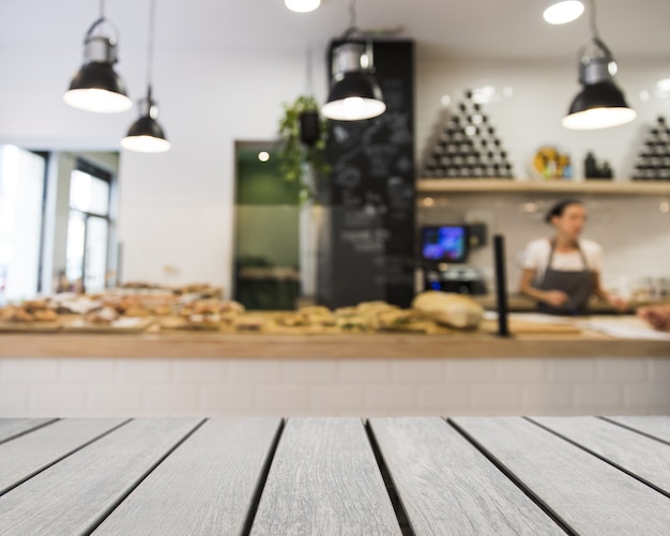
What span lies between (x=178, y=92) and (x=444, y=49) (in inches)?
97.7

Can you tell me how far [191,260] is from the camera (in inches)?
90.9

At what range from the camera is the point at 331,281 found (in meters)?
2.40

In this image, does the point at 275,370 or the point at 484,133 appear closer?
the point at 275,370

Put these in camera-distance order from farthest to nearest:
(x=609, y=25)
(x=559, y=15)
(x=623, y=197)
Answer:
1. (x=623, y=197)
2. (x=609, y=25)
3. (x=559, y=15)

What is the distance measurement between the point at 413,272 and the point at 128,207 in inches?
57.1

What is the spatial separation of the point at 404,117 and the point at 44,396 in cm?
342

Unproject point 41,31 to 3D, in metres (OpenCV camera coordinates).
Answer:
(-2.48, -2.00, 4.09)

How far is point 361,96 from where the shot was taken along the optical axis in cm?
207

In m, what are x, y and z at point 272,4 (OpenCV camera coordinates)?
(-0.47, -1.98, 3.64)

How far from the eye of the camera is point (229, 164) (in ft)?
14.6

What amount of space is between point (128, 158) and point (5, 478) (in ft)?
13.6

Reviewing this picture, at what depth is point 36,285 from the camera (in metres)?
2.30

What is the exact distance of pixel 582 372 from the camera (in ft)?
7.01

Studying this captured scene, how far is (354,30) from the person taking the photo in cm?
228

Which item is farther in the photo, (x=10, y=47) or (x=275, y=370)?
(x=10, y=47)

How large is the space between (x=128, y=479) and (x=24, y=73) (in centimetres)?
495

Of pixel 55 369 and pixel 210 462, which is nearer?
pixel 210 462

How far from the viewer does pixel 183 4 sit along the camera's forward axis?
3.65 metres

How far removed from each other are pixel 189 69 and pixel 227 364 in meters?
3.41

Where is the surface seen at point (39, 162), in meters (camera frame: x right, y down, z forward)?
(-2.96, -1.06, 4.84)

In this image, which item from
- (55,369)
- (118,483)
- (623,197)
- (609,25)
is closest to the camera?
(118,483)

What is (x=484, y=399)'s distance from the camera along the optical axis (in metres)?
2.12
